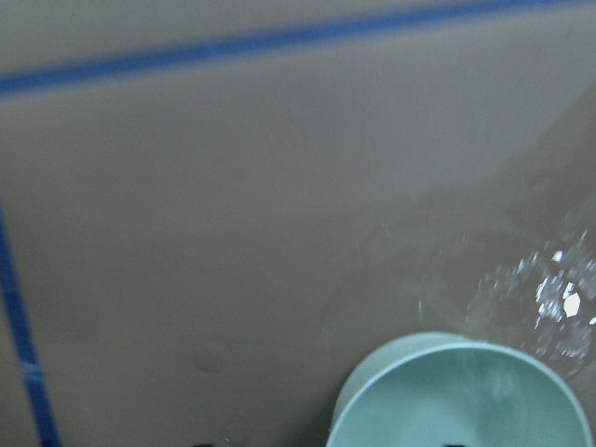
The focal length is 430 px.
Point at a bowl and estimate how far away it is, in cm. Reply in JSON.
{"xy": [461, 396], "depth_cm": 21.9}
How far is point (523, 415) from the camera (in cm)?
21.3
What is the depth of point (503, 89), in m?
0.211
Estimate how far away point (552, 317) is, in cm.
22.5
